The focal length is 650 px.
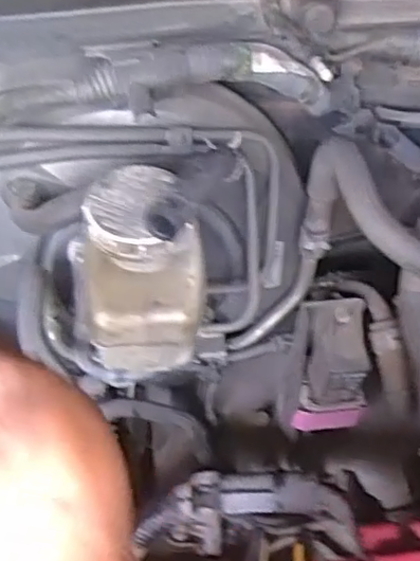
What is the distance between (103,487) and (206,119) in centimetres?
31.0

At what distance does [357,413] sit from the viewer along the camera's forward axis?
47.6 centimetres

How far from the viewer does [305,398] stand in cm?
47.9

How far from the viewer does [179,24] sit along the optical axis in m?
0.406

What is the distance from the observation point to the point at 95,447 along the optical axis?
0.168m

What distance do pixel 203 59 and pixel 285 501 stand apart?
11.67 inches

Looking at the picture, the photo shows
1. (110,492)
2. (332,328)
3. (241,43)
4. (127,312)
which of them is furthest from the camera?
(332,328)

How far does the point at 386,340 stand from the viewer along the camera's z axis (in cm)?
44.7

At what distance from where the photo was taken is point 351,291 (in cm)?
47.7

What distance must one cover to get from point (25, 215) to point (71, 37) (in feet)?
0.348

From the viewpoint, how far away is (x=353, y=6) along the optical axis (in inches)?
16.47

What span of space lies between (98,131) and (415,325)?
23.2cm

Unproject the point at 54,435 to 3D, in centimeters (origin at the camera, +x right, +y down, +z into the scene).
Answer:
(-3.9, 3.9, 16.3)

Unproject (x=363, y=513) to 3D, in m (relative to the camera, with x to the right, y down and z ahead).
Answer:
(0.101, 0.153, 0.412)

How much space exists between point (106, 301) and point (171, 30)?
178mm

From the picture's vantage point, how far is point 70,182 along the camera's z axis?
0.432 m

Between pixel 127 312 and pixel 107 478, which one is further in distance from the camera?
pixel 127 312

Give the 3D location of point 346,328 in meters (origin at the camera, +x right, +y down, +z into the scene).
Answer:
(0.097, 0.035, 0.454)

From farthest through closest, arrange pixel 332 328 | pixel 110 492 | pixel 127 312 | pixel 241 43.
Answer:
pixel 332 328 > pixel 241 43 > pixel 127 312 > pixel 110 492

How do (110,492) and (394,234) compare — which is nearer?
(110,492)

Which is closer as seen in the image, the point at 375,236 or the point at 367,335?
the point at 375,236

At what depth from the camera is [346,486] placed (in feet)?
1.402

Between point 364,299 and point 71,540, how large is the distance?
0.345m
